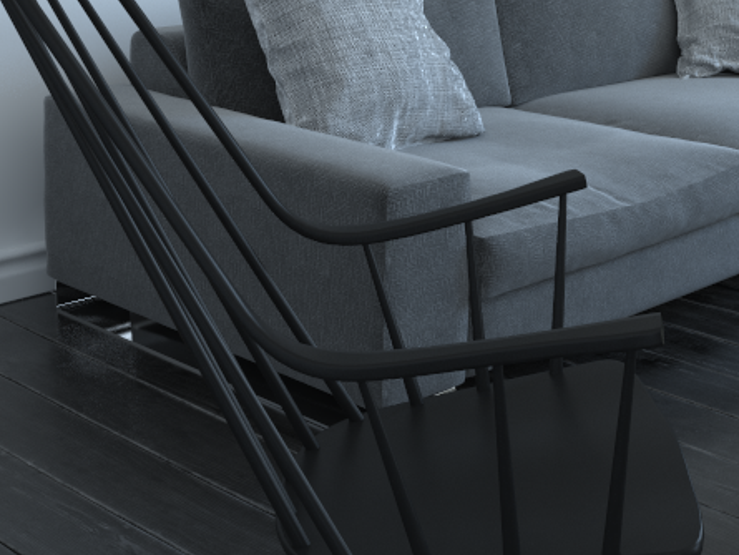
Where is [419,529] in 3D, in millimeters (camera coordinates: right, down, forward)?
(51, 249, 1487)

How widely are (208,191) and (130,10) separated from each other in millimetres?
232

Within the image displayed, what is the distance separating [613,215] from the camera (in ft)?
9.39

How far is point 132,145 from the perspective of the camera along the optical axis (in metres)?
1.39

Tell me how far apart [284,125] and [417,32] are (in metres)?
0.42

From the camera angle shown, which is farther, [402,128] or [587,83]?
[587,83]

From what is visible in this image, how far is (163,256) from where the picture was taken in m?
1.46

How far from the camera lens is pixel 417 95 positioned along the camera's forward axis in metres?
3.04

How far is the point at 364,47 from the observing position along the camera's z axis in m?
2.96

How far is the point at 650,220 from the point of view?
294 cm

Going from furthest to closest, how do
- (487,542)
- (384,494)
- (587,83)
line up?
(587,83) → (384,494) → (487,542)

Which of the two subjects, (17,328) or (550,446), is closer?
(550,446)

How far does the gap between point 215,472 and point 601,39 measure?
6.33 feet

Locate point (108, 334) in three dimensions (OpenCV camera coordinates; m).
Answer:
(-0.54, 0.12, 3.13)

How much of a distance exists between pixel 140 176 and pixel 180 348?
1.68 meters

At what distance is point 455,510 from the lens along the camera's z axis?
1.61 m

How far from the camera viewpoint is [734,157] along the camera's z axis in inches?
125

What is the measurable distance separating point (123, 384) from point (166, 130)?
1.23 meters

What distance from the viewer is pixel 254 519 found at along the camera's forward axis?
2.36m

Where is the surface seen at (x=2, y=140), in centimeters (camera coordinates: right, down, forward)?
(-79, -30, 322)

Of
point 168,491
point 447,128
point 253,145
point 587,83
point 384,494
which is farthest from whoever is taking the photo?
point 587,83

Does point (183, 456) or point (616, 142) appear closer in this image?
point (183, 456)

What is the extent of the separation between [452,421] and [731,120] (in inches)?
73.6
